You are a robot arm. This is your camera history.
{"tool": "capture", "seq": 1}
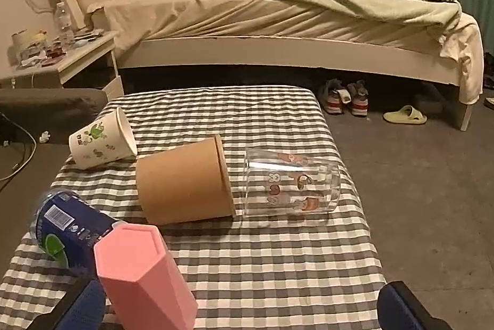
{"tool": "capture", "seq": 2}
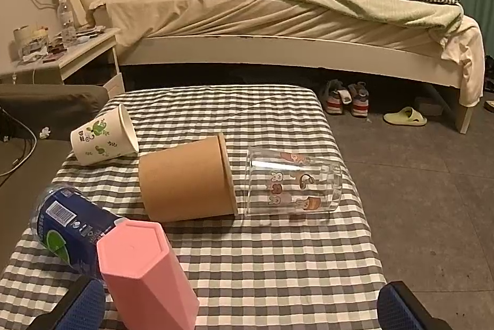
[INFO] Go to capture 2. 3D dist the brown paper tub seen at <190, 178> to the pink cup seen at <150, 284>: 127mm
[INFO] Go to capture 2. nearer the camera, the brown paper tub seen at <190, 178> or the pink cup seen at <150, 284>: the pink cup
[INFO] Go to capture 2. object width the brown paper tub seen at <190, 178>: 88mm
